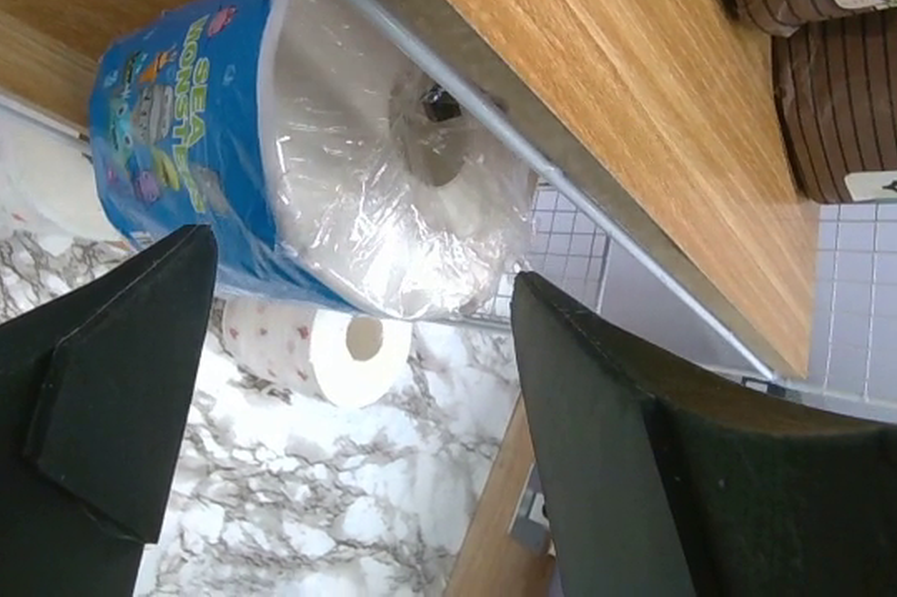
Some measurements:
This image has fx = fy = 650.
Figure out whether the roll at 336,356 lies left or right of the hand. Answer in JSON.
Answer:
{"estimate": "left"}
The roll at 336,356: how far in front of the fingers, along the direction the hand points in mm? Answer in JSON.
Answer:
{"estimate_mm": 142}
